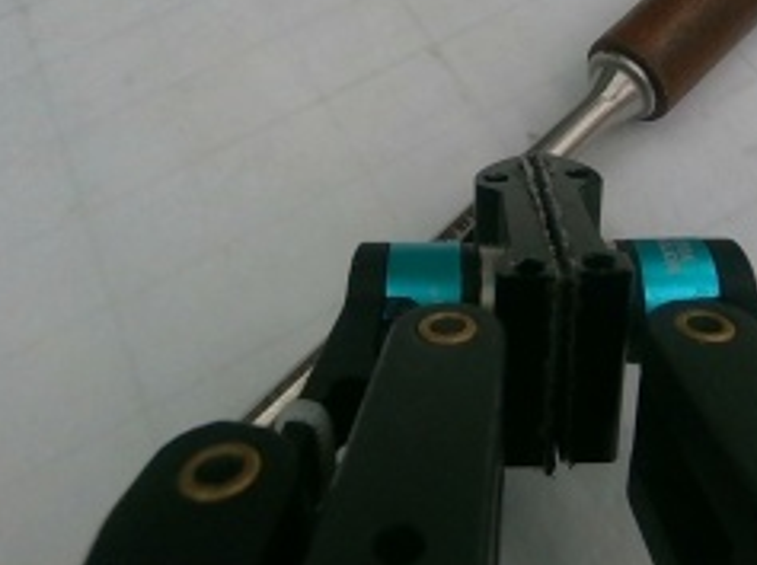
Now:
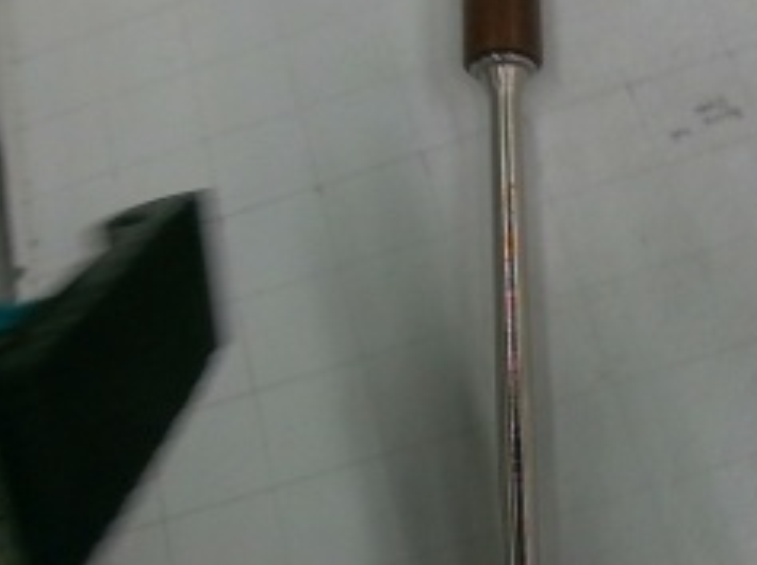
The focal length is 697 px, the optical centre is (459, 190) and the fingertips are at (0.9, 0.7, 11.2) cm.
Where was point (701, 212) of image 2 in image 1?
[188, 47]
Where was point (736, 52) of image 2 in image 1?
out of view
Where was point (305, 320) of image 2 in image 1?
out of view
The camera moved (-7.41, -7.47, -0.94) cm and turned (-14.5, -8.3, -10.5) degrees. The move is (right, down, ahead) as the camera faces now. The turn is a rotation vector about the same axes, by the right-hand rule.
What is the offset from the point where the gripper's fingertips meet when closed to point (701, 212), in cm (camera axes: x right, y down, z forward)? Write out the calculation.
In image 1: (188, 47)
Lens distortion: small
With the camera's turn undone = (188, 47) rotated by (14.5, 8.3, 10.5) degrees = (327, -182)
Parallax in y = -182 − 212 = -394 px
Pixels from centre = -182 − 190 = -372 px
Depth = (focal length × move down − pixels from centre × move ahead) / parallax = (697 × (-7.47) − (-372) × (-0.94)) / (-394) = (-5206.59 − 349.68) / (-394) = -5556.27 / (-394) = 14.1 cm
Right of the camera = (x − centre x) × depth / focal length = (701 − 459) × 14.1 / 697 = 4.9 cm
Down from the camera = (y − centre y) × depth / focal length = (212 − 190) × 14.1 / 697 = 0.4 cm
From the fingertips = (right, down, depth) − fingertips = (4.9, 0.4, 14.1) − (0.9, 0.7, 11.2) = (4.0, -0.3, 2.9) cm
Would closing now pinch that exact spot? no
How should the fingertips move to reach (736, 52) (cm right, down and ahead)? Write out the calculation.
In image 1: out of view, so can't triangulate
Estimated depth ≈ 14.9 cm
Right of the camera = (x − centre x) × depth / focal length = (736 − 459) × 14.9 / 697 = 5.9 cm
Down from the camera = (y − centre y) × depth / focal length = (52 − 190) × 14.9 / 697 = -3.0 cm
From the fingertips = (right, down, depth) − fingertips = (5.9, -3.0, 14.9) − (0.9, 0.7, 11.2) = (5.0, -3.7, 3.7) cm
Would closing now pinch that exact spot? no
